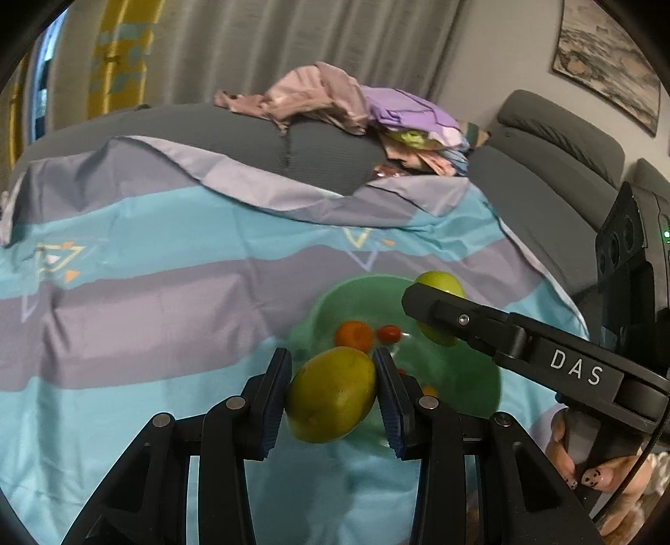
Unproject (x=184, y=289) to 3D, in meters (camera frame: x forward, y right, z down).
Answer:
(0.267, -0.175, 0.003)

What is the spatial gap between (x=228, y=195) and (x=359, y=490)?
0.506 meters

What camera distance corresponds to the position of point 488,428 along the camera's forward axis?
0.212 ft

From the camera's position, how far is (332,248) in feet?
1.405

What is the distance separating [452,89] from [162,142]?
1.394m

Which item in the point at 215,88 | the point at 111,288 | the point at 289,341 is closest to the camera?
the point at 289,341

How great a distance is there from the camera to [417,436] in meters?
0.067

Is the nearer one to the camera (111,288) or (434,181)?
(111,288)

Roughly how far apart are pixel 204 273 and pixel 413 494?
0.334m

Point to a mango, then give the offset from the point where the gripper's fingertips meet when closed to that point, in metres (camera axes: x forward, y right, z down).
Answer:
(331, 396), offset (-0.040, -0.001, 0.006)

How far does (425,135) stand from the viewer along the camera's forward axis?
552mm

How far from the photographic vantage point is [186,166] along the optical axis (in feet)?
1.336

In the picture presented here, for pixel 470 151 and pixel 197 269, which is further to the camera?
pixel 470 151

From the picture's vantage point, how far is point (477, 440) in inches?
2.43

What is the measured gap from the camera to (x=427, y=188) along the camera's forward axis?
58.7cm

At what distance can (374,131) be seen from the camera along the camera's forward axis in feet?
2.043

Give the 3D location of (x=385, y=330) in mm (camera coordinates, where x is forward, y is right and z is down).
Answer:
(310, 63, 53)

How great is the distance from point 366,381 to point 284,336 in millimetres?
173
